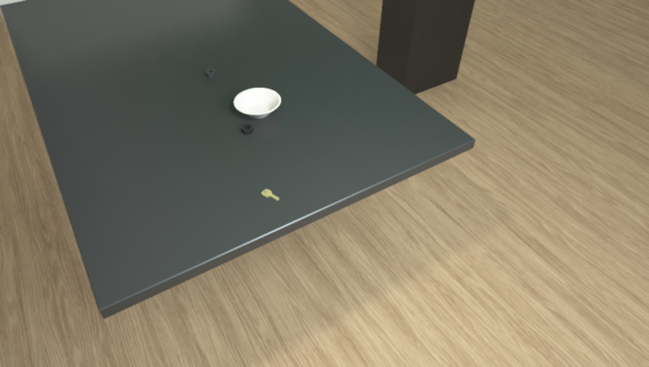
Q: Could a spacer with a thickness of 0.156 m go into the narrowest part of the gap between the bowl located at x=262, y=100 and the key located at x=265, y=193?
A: Yes
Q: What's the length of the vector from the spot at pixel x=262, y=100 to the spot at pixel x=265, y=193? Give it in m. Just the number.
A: 0.329
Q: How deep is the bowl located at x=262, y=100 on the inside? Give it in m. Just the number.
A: 0.030
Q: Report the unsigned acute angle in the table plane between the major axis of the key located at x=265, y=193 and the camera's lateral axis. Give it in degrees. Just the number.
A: 35
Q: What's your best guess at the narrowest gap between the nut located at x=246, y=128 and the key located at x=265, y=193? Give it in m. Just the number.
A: 0.198
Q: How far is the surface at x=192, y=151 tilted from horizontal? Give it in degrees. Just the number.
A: 0
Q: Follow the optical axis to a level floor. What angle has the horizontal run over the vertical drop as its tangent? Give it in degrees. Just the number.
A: 46
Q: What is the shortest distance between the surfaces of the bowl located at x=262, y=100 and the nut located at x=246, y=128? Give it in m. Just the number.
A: 0.021
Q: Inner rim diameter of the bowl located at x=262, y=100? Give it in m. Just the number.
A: 0.109
